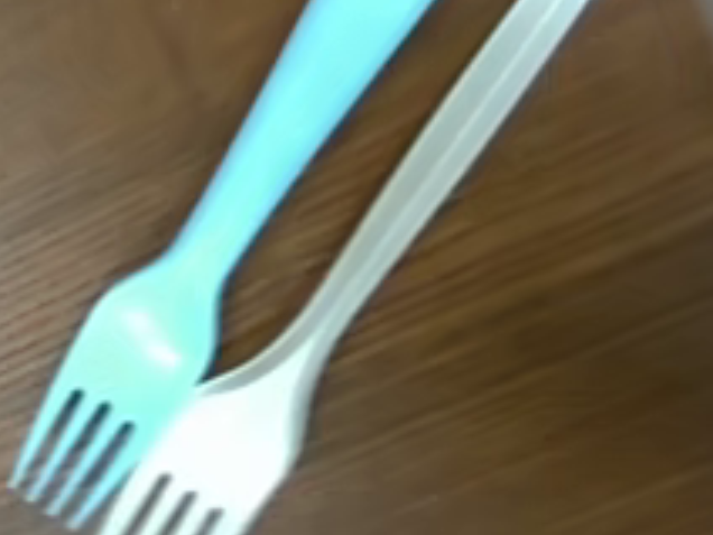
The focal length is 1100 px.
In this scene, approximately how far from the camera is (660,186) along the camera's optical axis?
0.731 feet

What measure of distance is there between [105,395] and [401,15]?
0.096m

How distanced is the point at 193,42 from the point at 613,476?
0.119 m

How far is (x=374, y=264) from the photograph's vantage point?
0.725 feet

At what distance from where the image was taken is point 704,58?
219mm

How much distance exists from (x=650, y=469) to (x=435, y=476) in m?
0.041

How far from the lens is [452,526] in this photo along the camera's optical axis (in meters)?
0.233

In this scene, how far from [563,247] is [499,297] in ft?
0.050

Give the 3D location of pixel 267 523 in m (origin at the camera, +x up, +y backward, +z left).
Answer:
(-0.053, -0.231, 0.019)

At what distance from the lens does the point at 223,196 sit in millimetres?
217

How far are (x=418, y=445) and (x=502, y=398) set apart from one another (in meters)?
0.019

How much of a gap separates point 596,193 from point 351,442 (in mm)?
68

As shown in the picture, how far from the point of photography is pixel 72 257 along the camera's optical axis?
21.9 cm

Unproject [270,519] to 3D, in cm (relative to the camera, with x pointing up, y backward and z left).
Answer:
(-5.3, -23.0, 1.9)

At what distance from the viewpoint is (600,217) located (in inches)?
8.79

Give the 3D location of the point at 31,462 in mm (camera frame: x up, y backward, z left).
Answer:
(-42, -226, 69)

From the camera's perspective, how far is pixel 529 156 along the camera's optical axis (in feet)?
0.724

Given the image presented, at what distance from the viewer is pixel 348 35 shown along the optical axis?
21.2 centimetres
